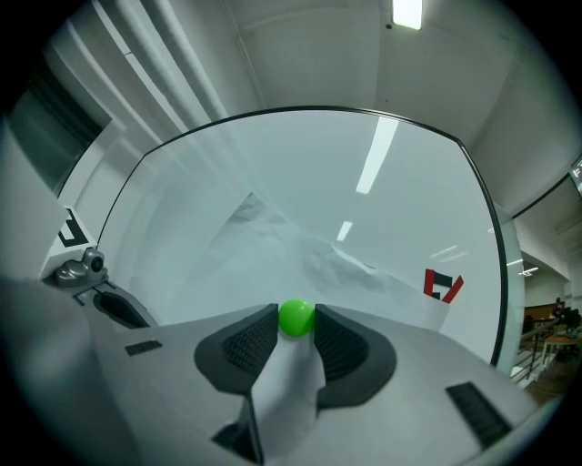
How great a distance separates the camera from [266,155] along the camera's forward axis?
0.19 metres

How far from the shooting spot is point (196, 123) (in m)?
0.57

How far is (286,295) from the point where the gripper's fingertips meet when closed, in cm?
0.8

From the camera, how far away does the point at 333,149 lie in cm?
17.0

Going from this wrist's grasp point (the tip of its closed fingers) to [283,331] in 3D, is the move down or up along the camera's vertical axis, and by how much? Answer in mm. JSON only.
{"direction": "down", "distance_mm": 29}

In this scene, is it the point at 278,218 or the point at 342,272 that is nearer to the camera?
the point at 342,272

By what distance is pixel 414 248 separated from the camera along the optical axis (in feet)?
0.35

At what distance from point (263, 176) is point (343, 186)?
10.2 centimetres

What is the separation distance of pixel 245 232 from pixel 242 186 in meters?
0.07

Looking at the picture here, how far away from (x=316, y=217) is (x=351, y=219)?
35 mm

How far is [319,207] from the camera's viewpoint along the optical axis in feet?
0.46

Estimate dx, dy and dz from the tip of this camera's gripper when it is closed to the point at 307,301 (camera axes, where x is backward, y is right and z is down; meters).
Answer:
(-0.003, 0.020, 0.005)

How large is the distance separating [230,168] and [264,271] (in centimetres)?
16.8

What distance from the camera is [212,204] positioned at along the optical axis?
0.560 feet

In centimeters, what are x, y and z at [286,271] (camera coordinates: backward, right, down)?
(-12.2, -0.5, 3.4)

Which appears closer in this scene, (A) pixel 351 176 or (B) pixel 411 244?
(B) pixel 411 244

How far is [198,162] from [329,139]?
0.812 ft

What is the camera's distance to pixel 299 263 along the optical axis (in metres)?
0.12

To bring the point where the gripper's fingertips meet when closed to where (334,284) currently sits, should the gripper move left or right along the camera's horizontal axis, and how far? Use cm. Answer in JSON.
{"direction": "right", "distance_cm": 4.3}

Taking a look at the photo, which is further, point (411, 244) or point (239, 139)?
point (239, 139)

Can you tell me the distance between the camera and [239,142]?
0.22m

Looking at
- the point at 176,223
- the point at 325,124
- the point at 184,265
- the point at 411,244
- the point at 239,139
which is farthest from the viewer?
the point at 239,139

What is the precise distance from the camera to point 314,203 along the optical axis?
0.469 feet

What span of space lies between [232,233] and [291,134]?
186mm

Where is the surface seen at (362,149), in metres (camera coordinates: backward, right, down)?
(-0.163, 0.098, -0.118)

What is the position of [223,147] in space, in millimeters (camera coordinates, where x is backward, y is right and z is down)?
(-225, -134, -166)

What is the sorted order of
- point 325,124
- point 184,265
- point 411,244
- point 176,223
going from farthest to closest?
point 325,124, point 176,223, point 184,265, point 411,244
